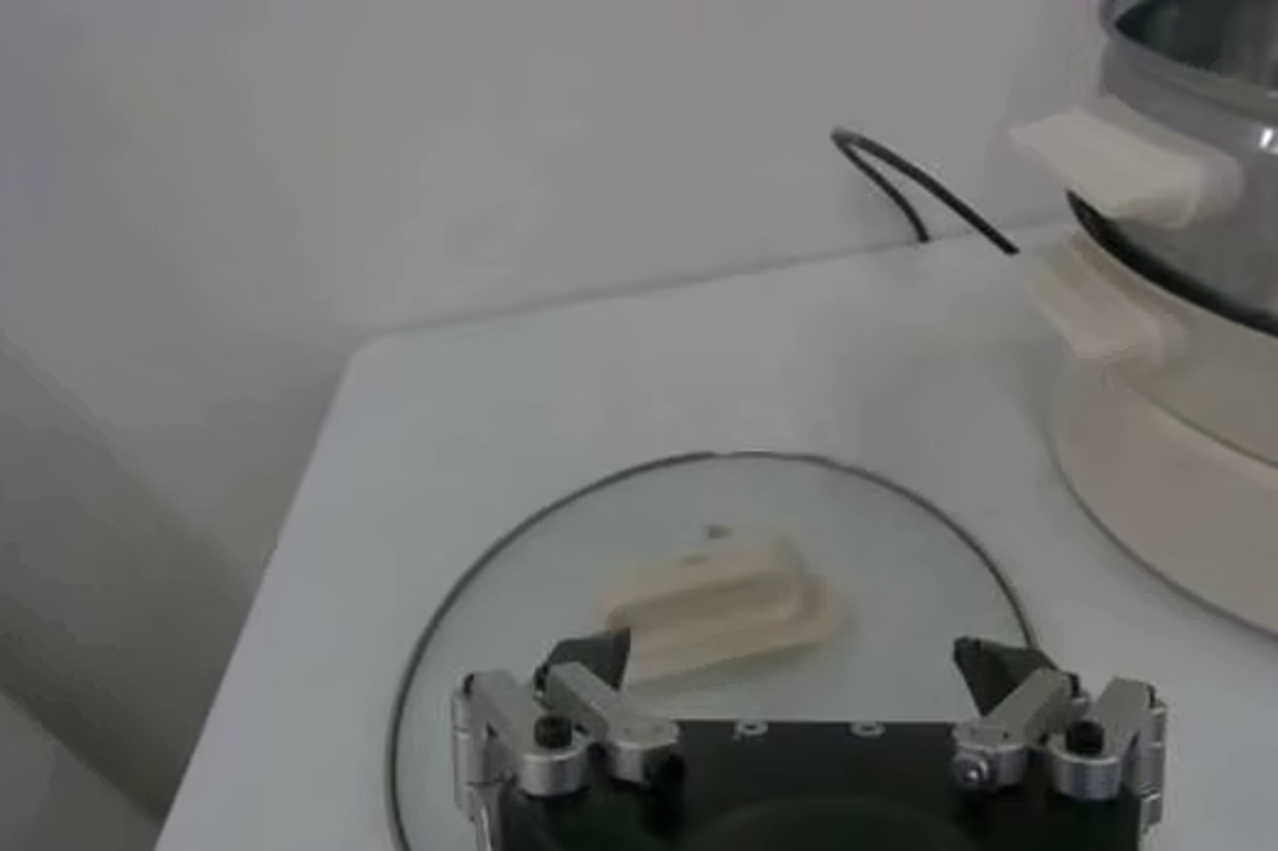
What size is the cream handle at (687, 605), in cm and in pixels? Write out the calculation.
True span ≈ 9.2 cm
Edge pixels: (604, 626), (821, 574)
Span in pixels = √((821 - 604)² + (626 - 574)²) = 223 px
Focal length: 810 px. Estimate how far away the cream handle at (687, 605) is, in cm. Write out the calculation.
Depth = focal length · true span / span in pixels = 810 · 9.2 / 223 = 33.4 cm
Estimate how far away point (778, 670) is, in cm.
35.2
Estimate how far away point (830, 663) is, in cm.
35.2
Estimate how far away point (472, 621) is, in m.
0.388
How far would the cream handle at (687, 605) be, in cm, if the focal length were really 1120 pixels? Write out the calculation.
Depth = focal length · true span / span in pixels = 1120 · 9.2 / 223 = 46.2 cm
